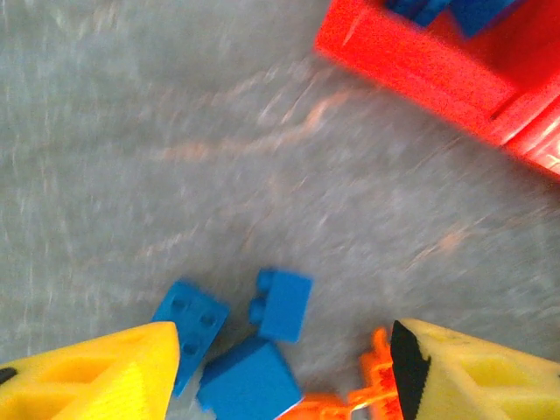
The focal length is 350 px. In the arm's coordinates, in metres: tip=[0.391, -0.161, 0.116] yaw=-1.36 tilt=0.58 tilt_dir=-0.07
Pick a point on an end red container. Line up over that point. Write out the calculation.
End red container: pixel (493, 82)
Spot straight below the gripper: (253, 296)
Error right in the image ≈ 0.120 m
Error up in the image ≈ 0.107 m
Image right, in the arm's axes = (cos(yaw), sin(yaw)) = (cos(-1.36), sin(-1.36)) = (0.209, -0.978)
Image up, in the arm's axes = (-sin(yaw), cos(yaw)) = (0.978, 0.209)
Move = error right × image right + error up × image up = 0.120 × (0.209, -0.978) + 0.107 × (0.978, 0.209) = (0.130, -0.095) m
Goal = tip + move = (0.391, -0.161) + (0.130, -0.095) = (0.521, -0.256) m
Length of the move = √(0.130² + (-0.095)²) = 0.161 m
Lined up already (within 0.02 m)? 0.161 ≥ 0.02, so no
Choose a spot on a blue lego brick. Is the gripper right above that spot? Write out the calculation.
Blue lego brick: pixel (199, 317)
Spot straight below the gripper: (253, 296)
Error right in the image ≈ -0.027 m
Error up in the image ≈ -0.008 m
Image right, in the arm's axes = (cos(yaw), sin(yaw)) = (cos(-1.36), sin(-1.36)) = (0.209, -0.978)
Image up, in the arm's axes = (-sin(yaw), cos(yaw)) = (0.978, 0.209)
Move = error right × image right + error up × image up = -0.027 × (0.209, -0.978) + (-0.008) × (0.978, 0.209) = (-0.013, 0.025) m
Goal = tip + move = (0.391, -0.161) + (-0.013, 0.025) = (0.378, -0.136) m
Length of the move = √((-0.013)² + 0.025²) = 0.028 m
Lined up (within 0.02 m)? 0.028 ≥ 0.02, so no
